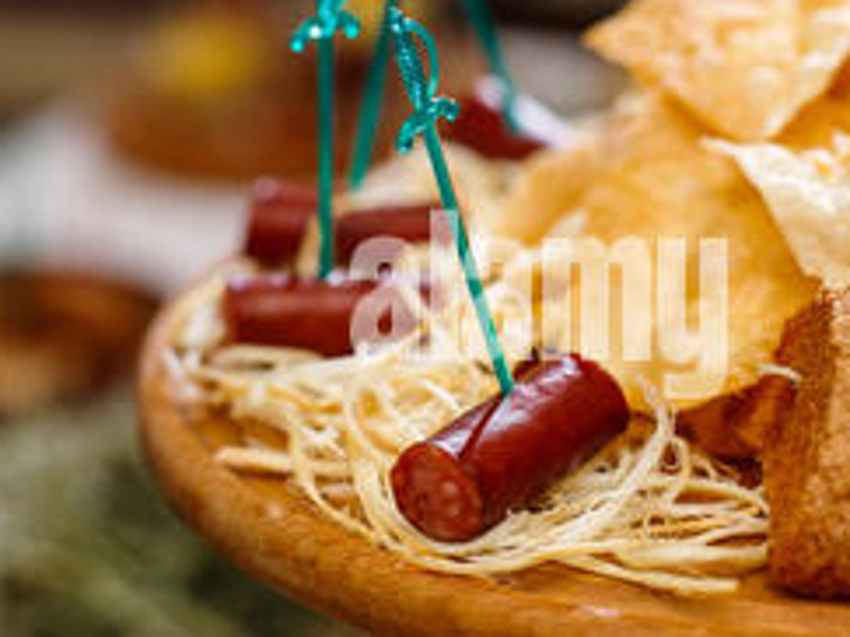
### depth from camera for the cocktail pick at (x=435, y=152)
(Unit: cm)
47.6

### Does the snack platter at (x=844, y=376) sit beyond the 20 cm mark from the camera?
Yes.

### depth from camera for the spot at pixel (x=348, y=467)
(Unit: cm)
48.8

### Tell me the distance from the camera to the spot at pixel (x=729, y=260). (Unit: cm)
50.4

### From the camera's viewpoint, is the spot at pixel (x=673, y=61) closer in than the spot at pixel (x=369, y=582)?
No.

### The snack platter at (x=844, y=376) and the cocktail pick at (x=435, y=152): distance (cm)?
9.2

